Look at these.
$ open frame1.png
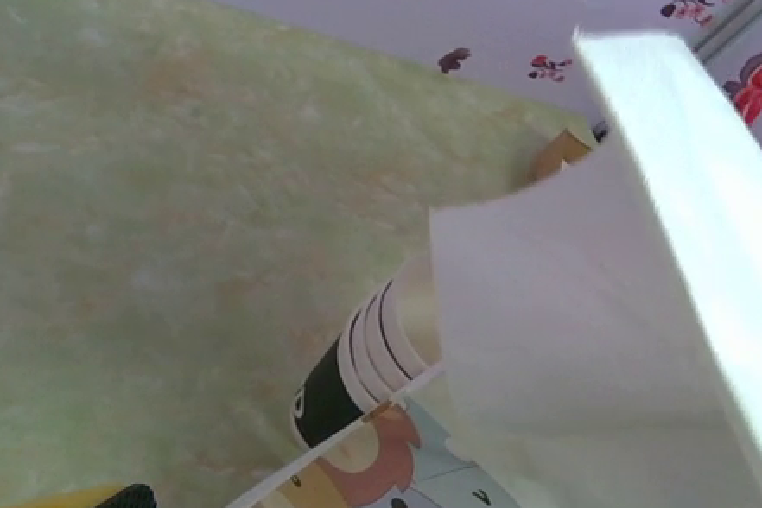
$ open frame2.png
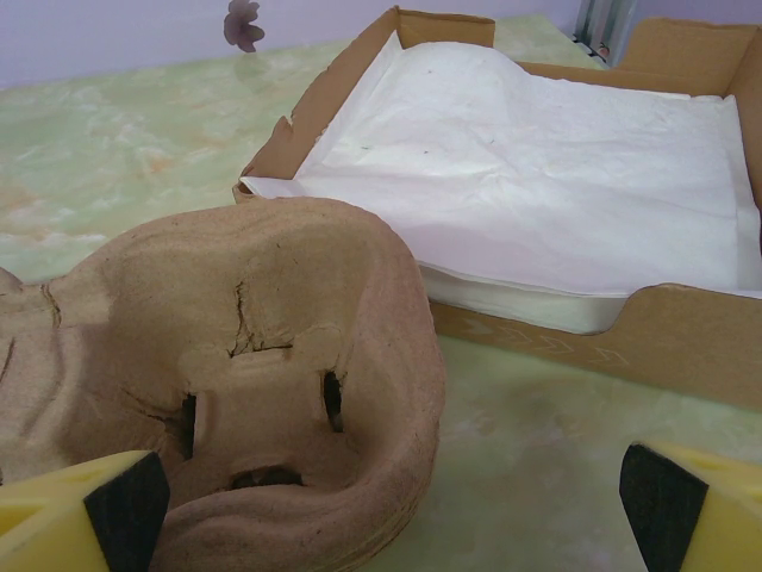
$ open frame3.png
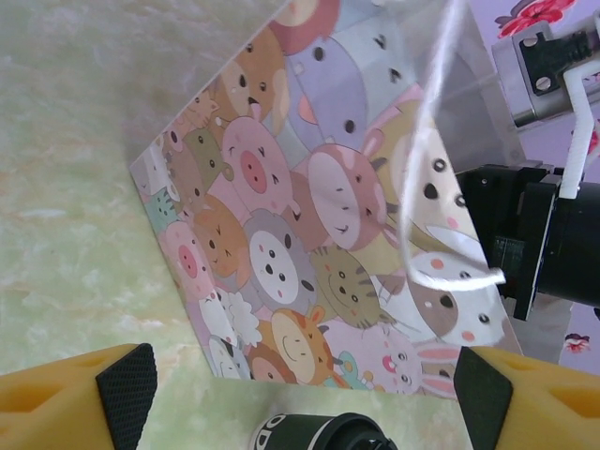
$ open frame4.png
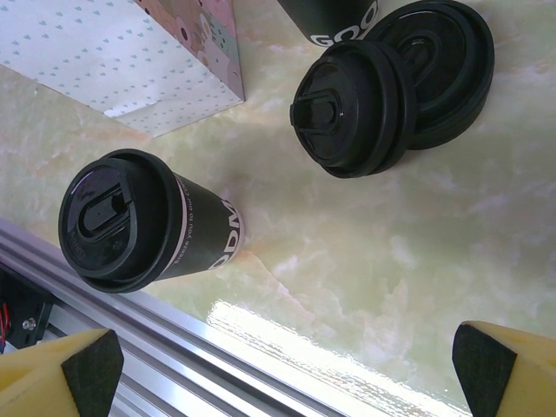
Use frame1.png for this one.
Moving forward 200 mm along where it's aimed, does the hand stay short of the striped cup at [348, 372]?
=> Yes
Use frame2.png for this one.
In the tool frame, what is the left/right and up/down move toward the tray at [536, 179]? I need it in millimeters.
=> Move 71 mm to the right and 26 mm up.
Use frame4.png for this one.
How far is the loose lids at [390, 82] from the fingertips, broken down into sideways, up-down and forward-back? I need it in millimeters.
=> Go 60 mm to the right, 57 mm up and 133 mm forward.
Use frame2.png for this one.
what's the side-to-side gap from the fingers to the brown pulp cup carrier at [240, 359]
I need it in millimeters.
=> About 51 mm to the left, I think.
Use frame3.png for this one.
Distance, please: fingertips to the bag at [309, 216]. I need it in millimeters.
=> approx 103 mm
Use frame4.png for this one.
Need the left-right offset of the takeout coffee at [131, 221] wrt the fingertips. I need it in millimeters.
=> Just about 81 mm to the left.
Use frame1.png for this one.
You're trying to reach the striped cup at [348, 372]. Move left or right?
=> Easy: left.
